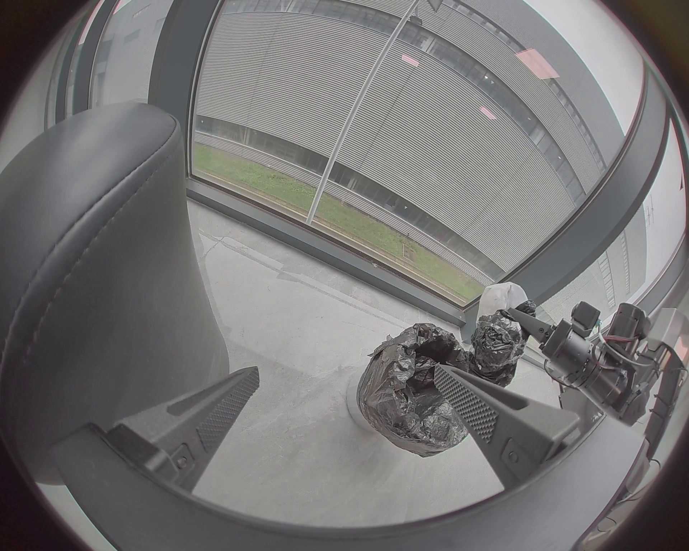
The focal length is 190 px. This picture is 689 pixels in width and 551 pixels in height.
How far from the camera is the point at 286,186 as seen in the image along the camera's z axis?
576mm

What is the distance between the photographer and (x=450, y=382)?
0.078 metres

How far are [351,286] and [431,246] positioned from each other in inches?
12.49

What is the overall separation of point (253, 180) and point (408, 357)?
0.700 m

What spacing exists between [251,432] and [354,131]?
2.485ft

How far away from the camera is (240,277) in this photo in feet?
1.657

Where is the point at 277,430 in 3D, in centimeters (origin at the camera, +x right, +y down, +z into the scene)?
(-14.3, 32.7, 31.4)

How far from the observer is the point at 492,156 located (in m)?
0.376

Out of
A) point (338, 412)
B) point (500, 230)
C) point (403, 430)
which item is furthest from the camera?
point (500, 230)

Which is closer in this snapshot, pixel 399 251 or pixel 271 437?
pixel 271 437

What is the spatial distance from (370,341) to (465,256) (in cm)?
46.4

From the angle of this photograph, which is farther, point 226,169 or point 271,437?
point 226,169

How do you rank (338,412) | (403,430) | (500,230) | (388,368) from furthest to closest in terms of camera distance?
(500,230) > (338,412) > (388,368) > (403,430)

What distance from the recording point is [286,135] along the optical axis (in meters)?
0.459

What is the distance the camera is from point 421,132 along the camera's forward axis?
391mm

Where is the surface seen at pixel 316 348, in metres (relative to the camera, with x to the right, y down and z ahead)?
(-0.075, 0.190, 0.474)

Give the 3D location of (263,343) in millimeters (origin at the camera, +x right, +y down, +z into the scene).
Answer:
(-199, 166, 424)

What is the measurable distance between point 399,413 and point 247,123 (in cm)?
79.9

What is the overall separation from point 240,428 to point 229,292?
1.108 ft

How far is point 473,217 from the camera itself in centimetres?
51.3

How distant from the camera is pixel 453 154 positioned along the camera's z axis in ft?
1.343

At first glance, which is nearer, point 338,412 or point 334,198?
point 338,412

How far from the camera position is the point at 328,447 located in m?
0.327
